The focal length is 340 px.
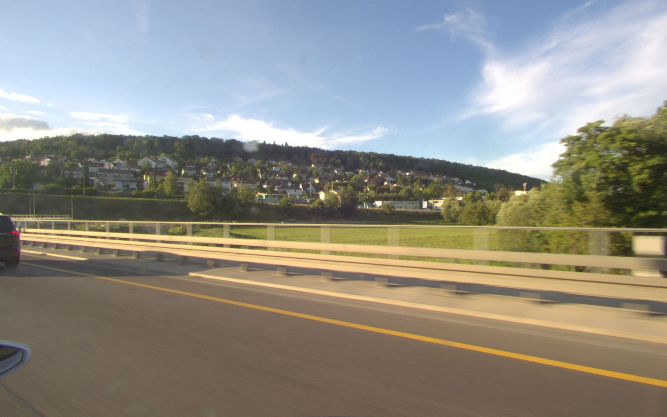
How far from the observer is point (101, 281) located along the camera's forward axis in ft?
26.4

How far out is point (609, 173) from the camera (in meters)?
40.2

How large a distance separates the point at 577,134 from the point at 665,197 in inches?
385

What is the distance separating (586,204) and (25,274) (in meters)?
40.7

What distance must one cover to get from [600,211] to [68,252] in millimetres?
39423

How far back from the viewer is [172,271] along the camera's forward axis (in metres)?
9.48

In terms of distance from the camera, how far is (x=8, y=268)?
32.2 feet

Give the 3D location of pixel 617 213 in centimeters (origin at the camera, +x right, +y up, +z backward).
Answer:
(2779, 9, -3346)

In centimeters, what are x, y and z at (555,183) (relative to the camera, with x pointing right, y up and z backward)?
(2599, 356, -3997)

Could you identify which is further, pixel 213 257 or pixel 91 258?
pixel 91 258

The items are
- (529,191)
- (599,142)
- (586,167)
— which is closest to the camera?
(586,167)

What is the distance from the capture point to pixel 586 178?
32672mm

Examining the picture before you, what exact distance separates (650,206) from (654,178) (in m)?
3.12

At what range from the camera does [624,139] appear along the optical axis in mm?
33606

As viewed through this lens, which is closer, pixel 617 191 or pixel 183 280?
pixel 183 280

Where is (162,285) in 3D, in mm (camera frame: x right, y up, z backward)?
(-3855, -1525, -7677)

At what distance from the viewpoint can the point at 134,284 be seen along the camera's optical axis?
7.75 meters

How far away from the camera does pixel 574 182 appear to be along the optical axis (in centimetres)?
3442

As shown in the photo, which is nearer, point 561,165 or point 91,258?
point 91,258

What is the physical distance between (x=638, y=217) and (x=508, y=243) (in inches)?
565

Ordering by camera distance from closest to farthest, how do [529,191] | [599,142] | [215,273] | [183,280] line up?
[183,280]
[215,273]
[599,142]
[529,191]

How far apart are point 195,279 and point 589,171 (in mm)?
39765

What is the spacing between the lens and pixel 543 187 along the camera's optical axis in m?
40.7
